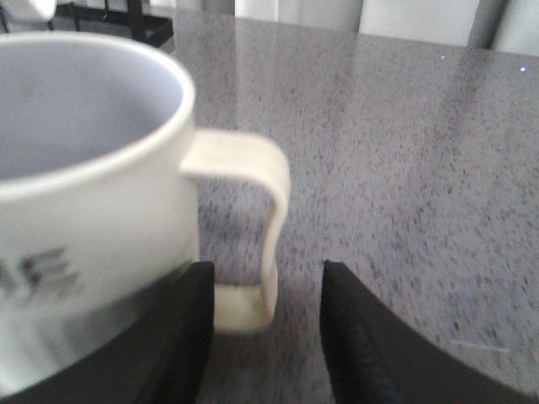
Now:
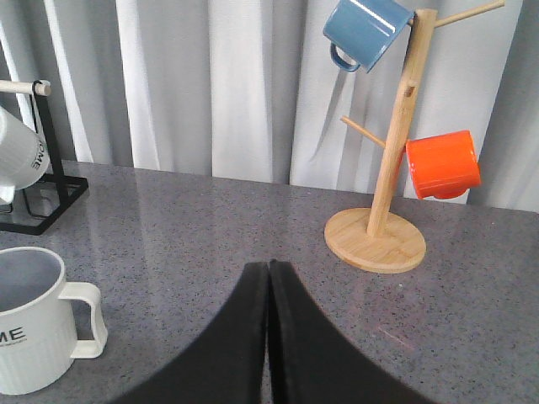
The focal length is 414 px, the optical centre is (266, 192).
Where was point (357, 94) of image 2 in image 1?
out of view
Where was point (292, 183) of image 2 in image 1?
[500, 49]
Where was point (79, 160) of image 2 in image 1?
[156, 4]
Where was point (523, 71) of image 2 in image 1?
out of view
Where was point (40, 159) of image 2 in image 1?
out of view
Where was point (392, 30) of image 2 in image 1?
out of view
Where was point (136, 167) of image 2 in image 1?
[238, 15]
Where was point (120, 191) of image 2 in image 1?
[224, 42]
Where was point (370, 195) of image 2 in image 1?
out of view
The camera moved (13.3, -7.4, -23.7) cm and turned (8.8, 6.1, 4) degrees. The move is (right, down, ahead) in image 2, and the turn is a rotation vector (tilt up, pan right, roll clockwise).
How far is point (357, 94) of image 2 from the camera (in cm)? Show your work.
Same point in image 1: out of view, so can't triangulate
Depth by eye ≈ 59.6 cm
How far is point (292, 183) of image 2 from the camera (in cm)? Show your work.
Same point in image 1: (500, 49)
Lens distortion: small
Without the rotation = (500, 49) rotated by (-8.8, -6.1, -4) degrees = (430, 109)
Shift in x = 430 − 292 = 138 px
Pixels from centre = 430 − 266 = 164 px
Depth = (focal length × move right − pixels from centre × move ahead) / shift = (414 × 13.3 − 164 × (-23.7)) / 138 = (5506.2 − (-3886.8)) / 138 = 9393 / 138 = 68.1 cm
